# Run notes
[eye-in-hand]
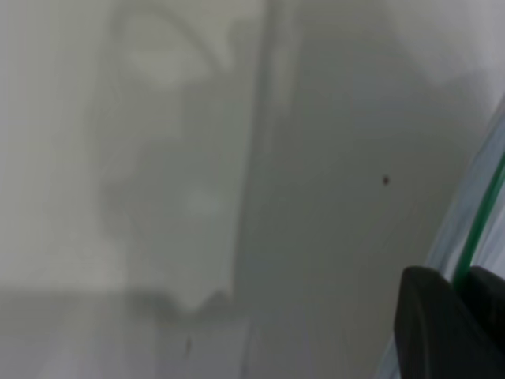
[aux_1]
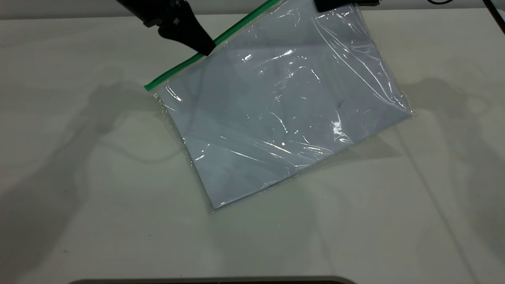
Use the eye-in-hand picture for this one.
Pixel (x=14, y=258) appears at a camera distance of 19.6 centimetres.
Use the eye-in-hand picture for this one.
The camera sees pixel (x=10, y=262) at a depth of 19.6 centimetres.
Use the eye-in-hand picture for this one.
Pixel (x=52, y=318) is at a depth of 19.8 centimetres.
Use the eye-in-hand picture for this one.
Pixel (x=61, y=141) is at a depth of 21.0 centimetres.
